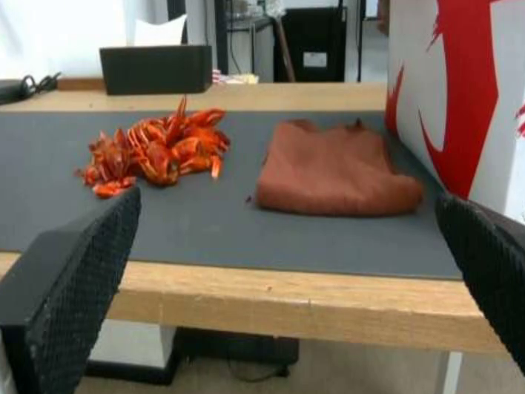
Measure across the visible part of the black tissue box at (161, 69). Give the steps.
Physical size ≈ 25.0 cm
Edge pixels: (102, 71), (211, 68)
Apparent size = √((211 - 102)² + (71 - 68)²) = 109 px
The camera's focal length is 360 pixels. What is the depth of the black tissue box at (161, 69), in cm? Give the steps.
Depth = focal length · physical size / apparent size = 360 · 25.0 / 109 = 82.6 cm
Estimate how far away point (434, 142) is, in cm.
34.7
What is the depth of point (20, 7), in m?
0.941
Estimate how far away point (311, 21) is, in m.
2.806
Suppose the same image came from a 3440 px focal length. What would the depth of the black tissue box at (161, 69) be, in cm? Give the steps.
Depth = focal length · physical size / apparent size = 3440 · 25.0 / 109 = 789.0 cm
